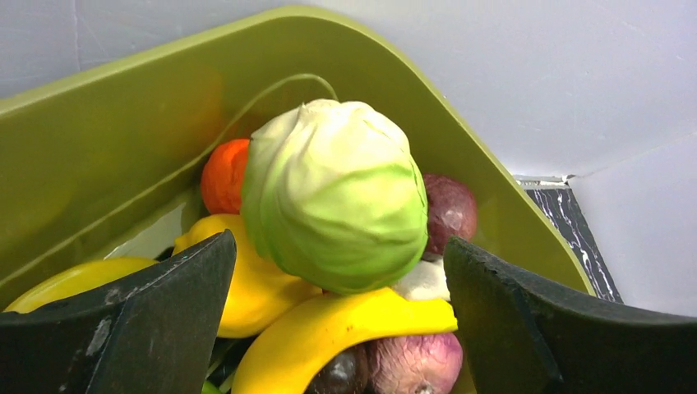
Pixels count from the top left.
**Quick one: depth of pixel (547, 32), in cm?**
~25.1 cm

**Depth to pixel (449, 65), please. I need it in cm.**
~25.9 cm

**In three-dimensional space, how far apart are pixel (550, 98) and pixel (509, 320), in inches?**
~13.2 in

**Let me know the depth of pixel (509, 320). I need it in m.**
~0.088 m

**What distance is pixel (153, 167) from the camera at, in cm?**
~18.9 cm

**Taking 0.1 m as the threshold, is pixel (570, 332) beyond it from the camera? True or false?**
false

